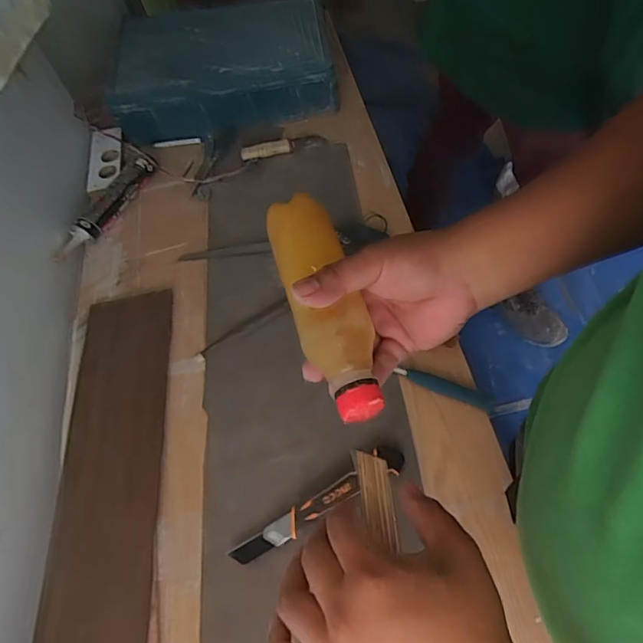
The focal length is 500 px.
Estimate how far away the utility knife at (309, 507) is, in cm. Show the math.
Edge pixels: (228, 554), (398, 536)
True size across the line of sight ≈ 22.0 cm
Size in the image = √((398 − 228)² + (554 − 536)²) = 171 px
Depth = focal length × true size / size in the image = 500 × 22.0 / 171 = 64.3 cm
